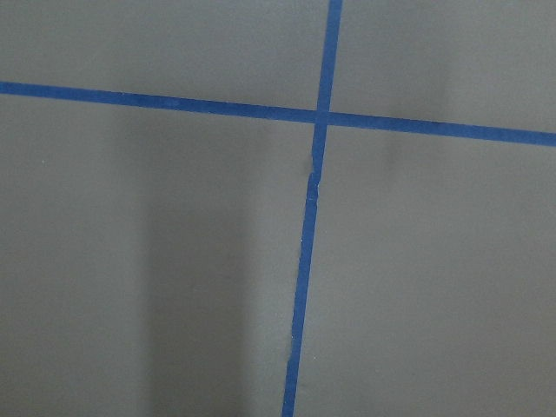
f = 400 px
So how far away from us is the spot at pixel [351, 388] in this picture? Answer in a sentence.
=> The distance from the camera to the spot at pixel [351, 388] is 13.7 in.
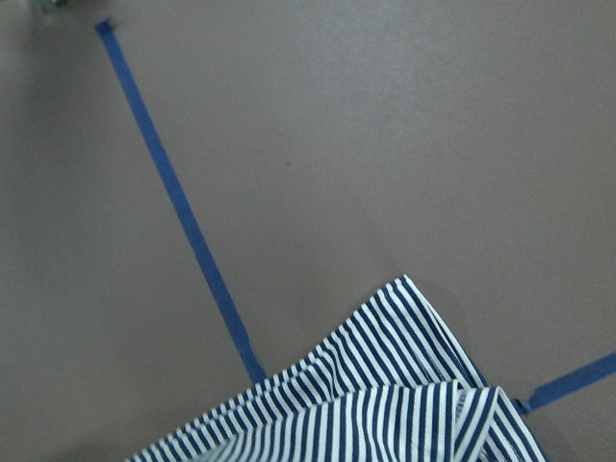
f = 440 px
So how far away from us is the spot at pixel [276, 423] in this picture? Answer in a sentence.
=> The distance from the camera to the spot at pixel [276, 423] is 9.8 in.
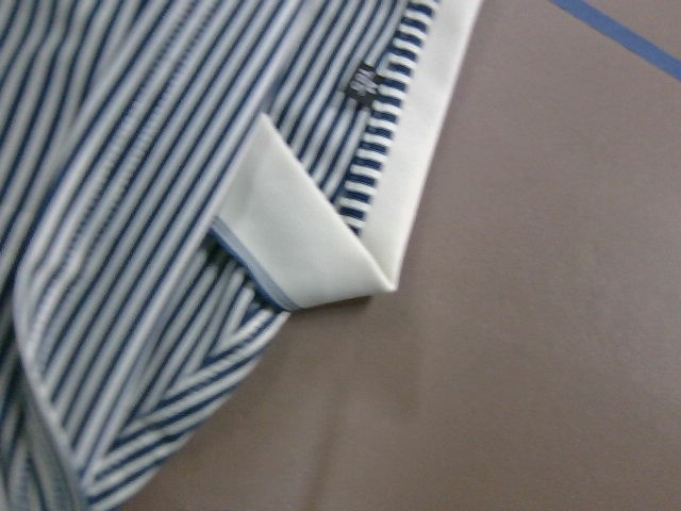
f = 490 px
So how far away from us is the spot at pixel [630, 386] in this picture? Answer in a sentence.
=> The distance from the camera to the spot at pixel [630, 386] is 9.1 in.
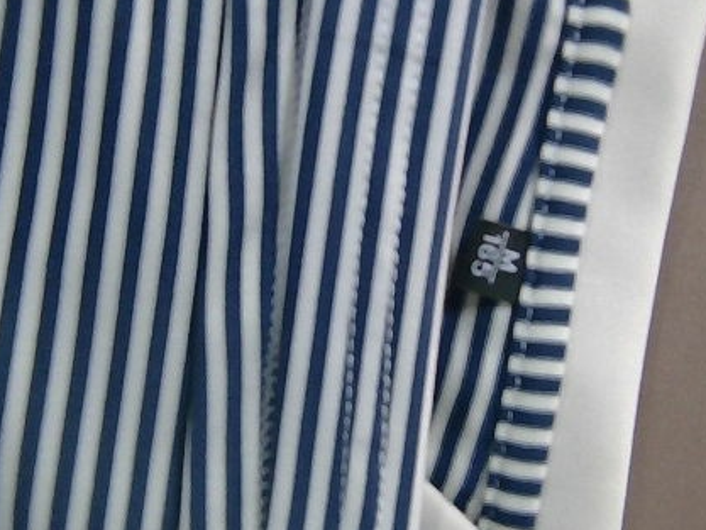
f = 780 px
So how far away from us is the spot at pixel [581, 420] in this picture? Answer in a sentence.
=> The distance from the camera to the spot at pixel [581, 420] is 6.0 in.
